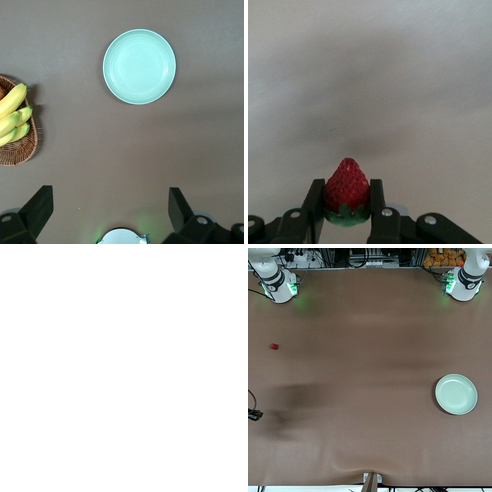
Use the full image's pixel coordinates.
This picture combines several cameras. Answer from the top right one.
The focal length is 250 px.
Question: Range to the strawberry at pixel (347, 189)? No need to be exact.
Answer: 14 cm, roughly.

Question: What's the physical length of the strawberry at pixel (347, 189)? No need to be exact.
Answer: It's about 4 cm long.

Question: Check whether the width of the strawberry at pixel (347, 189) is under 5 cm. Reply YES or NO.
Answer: YES

